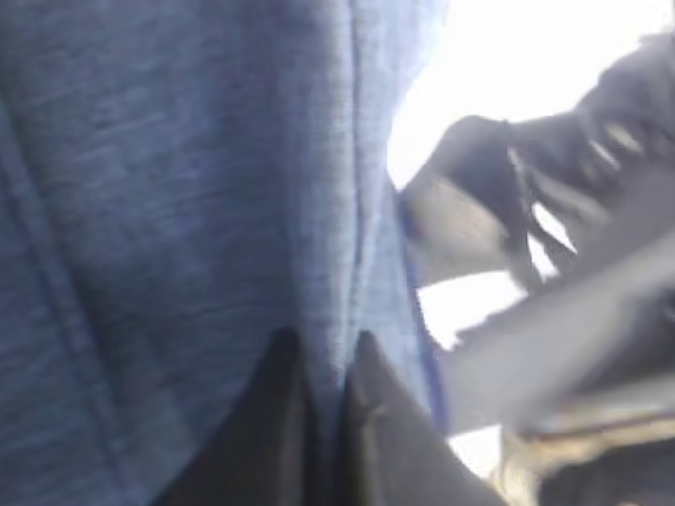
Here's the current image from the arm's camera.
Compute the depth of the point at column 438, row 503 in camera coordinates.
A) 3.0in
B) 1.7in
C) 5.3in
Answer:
A)
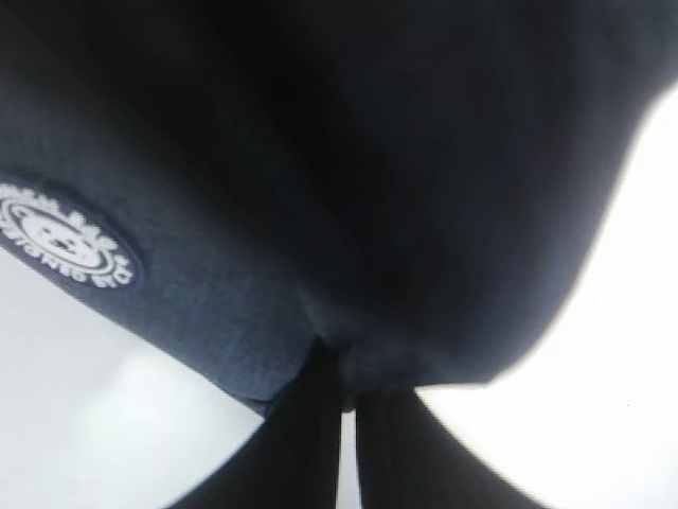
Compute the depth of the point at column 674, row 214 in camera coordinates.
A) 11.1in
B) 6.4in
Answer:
A)
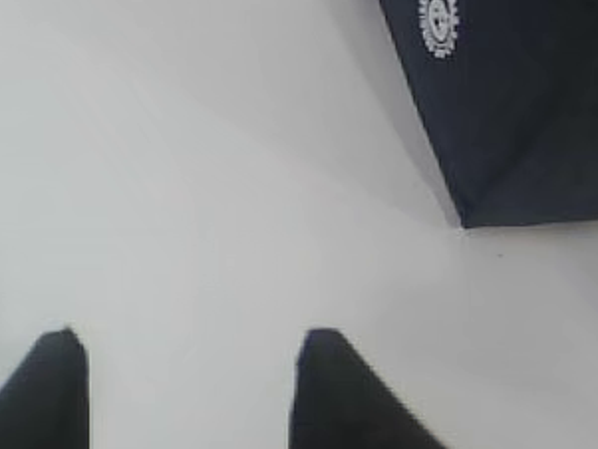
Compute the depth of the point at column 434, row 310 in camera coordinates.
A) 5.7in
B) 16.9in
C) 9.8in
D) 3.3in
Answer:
B)
